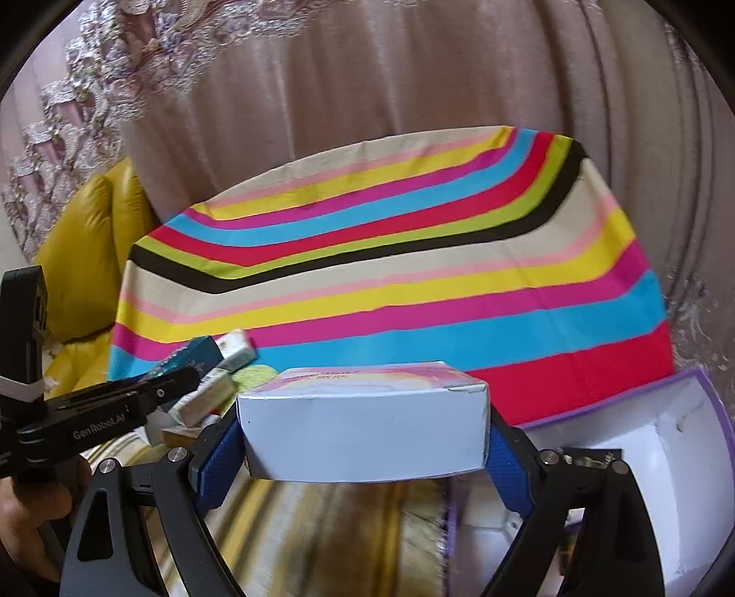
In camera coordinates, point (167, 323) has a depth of 44 centimeters.
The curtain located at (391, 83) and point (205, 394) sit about 67 centimeters from each other.
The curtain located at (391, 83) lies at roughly 46 centimeters from the camera.
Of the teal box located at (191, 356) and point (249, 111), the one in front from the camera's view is the teal box located at (191, 356).
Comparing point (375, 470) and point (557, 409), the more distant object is point (557, 409).
